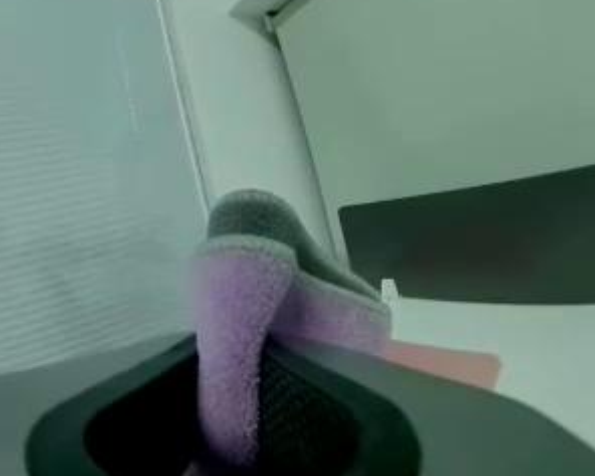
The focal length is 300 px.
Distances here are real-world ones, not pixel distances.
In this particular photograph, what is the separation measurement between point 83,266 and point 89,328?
164 mm

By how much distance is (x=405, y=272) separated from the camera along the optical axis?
802 millimetres

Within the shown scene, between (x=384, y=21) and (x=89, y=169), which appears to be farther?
(x=384, y=21)

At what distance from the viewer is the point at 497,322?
0.607 metres

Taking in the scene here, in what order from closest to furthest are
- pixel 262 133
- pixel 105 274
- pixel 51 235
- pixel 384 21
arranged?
pixel 51 235 < pixel 105 274 < pixel 384 21 < pixel 262 133

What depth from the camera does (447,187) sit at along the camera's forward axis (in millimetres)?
866

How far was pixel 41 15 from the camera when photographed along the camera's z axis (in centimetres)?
51.9

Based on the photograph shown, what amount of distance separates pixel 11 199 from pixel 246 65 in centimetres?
89.0

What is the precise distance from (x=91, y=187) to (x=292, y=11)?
0.995m

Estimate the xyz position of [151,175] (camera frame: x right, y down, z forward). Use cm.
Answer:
(-41.4, -17.2, 78.8)

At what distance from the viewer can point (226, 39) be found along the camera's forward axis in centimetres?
93.4

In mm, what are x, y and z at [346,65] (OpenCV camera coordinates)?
(188, -580, 945)

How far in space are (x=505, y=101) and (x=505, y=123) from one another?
5.6cm

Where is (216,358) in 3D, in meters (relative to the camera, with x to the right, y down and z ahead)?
(-0.025, 0.040, 0.096)

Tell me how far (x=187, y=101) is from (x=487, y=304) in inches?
38.96

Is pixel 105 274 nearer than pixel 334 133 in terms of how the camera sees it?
Yes

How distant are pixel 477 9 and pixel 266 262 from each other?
94.3 centimetres

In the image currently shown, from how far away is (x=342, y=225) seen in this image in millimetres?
894

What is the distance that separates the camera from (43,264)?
0.585m

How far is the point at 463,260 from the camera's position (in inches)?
26.93

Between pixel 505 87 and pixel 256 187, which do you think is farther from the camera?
pixel 256 187

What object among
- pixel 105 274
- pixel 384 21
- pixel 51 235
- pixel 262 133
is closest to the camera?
pixel 51 235

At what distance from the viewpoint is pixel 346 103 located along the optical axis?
0.996 meters
